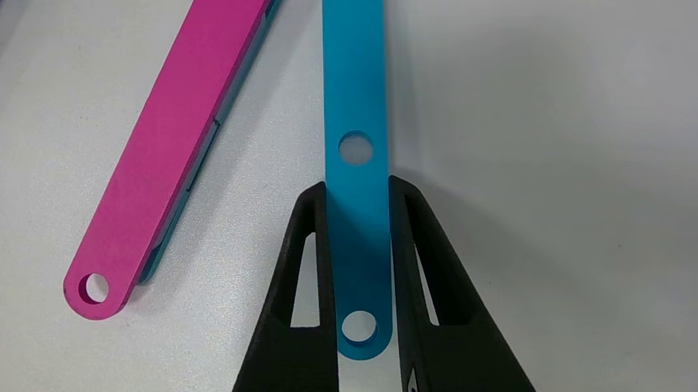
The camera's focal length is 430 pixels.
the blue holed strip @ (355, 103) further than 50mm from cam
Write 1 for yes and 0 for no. 1
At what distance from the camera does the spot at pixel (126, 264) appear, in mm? It's 124mm away.
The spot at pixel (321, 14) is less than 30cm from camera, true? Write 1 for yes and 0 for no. 1
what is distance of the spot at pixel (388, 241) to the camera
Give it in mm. Maybe 121mm.
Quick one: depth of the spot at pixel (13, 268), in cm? Looks like 13.4cm.
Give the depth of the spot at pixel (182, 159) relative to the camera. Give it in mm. Estimated at 125mm.
